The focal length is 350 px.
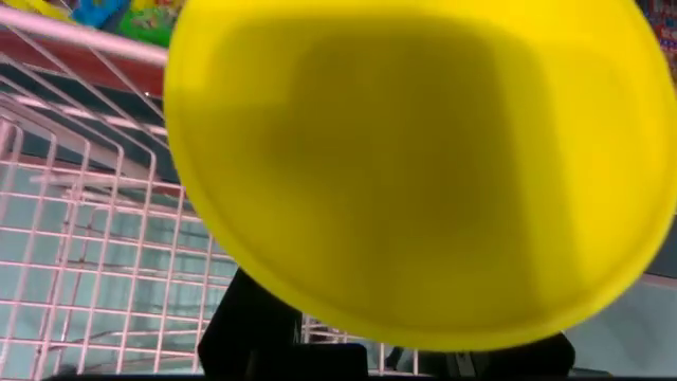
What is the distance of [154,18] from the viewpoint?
343 millimetres

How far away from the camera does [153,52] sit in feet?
0.46

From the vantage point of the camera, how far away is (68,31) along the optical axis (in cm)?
12.5
